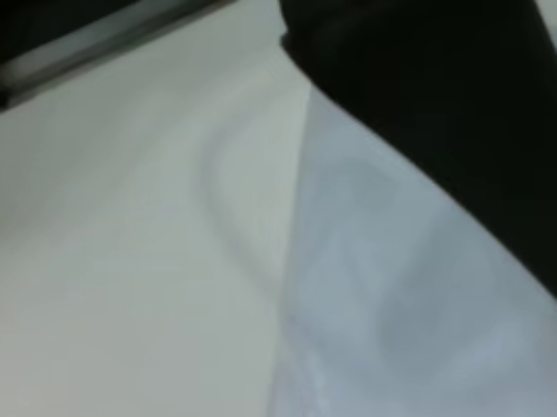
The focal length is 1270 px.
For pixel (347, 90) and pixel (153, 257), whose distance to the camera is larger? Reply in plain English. pixel (153, 257)
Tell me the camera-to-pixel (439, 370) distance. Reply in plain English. About 32.0 cm.
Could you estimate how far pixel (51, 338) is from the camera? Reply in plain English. It's 38.1 cm away.
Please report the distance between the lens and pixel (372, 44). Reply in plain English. Its depth is about 13.7 cm.
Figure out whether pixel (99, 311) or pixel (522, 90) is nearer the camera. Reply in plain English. Pixel (522, 90) is nearer.
